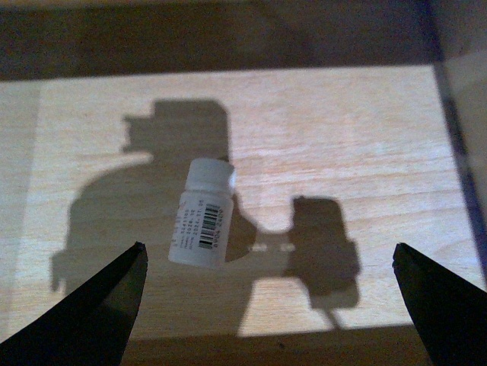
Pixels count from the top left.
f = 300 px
In the comparison of the medicine bottle at (202, 213) and the drawer at (365, 138), the gripper's nearest is the medicine bottle.
